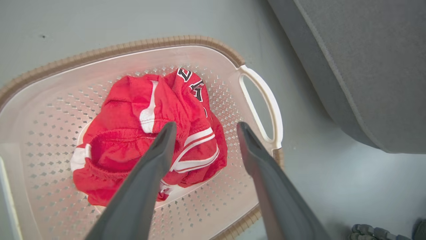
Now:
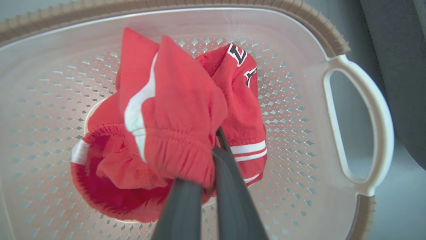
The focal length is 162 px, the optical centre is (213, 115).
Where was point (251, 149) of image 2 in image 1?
[201, 135]
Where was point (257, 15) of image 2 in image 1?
[190, 49]
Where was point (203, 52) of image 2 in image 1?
[163, 75]
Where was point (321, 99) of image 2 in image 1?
[242, 94]
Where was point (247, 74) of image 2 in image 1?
[191, 86]
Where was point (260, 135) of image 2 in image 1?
[205, 124]
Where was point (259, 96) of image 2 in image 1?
[213, 102]
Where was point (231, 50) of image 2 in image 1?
[179, 72]
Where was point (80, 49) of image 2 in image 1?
[77, 82]
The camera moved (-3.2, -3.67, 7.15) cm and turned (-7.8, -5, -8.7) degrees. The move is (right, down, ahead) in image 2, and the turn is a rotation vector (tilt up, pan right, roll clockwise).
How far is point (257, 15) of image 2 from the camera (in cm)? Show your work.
Same point in image 1: (190, 49)
Lens distortion: small
Corrected for the turn = (190, 49) rotated by (7.8, 5, 8.7) degrees = (216, 20)
Disparity in x = 216 − 257 = -41 px
Pixels from centre = 216 − 213 = 3 px
Depth = (focal length × move right − pixels from centre × move ahead) / disparity = (162 × (-3.2) − 3 × 7.15) / (-41) = (-518.4 − 21.45) / (-41) = -539.85 / (-41) = 13.2 cm
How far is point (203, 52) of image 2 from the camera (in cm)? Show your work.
Same point in image 1: (163, 75)
Lens distortion: small
Corrected for the turn = (163, 75) rotated by (7.8, 5, 8.7) degrees = (185, 45)
Disparity in x = 185 − 203 = -18 px
Pixels from centre = 185 − 213 = -28 px
Depth = (focal length × move right − pixels from centre × move ahead) / disparity = (162 × (-3.2) − (-28) × 7.15) / (-18) = (-518.4 − (-200.2)) / (-18) = -318.2 / (-18) = 17.7 cm
